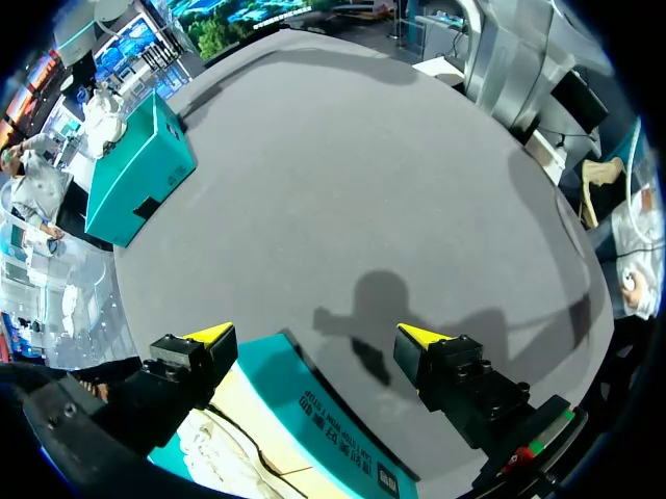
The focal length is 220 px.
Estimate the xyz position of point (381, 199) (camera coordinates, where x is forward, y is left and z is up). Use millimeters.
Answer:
(323, -84, 76)

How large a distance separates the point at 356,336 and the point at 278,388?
0.436 ft

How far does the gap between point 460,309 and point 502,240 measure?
0.450 feet

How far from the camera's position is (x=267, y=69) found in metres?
0.49

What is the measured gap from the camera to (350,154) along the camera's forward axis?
0.35 meters

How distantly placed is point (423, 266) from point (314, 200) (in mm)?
191

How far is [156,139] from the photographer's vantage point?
0.29 metres

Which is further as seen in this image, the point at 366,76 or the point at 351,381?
the point at 366,76

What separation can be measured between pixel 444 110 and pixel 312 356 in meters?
0.53

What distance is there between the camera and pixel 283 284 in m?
0.31

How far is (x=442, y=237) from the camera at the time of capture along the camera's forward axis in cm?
29.2

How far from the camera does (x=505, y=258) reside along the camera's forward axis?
10.44 inches

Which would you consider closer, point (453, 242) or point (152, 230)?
point (453, 242)

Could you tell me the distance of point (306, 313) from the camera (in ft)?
0.97

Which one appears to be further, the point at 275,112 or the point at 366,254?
the point at 275,112

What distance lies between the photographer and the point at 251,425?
25.0cm

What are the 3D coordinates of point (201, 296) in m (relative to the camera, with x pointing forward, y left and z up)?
(0.327, 0.214, -0.082)
